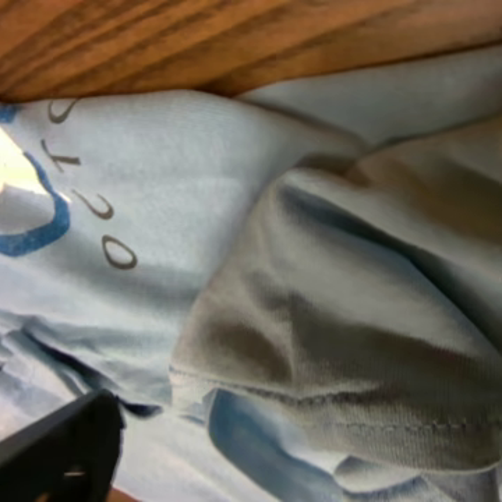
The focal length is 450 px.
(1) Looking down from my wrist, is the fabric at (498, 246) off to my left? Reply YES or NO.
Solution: NO
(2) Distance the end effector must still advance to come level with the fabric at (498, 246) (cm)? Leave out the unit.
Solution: 1.7
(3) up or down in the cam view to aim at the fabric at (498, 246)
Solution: up
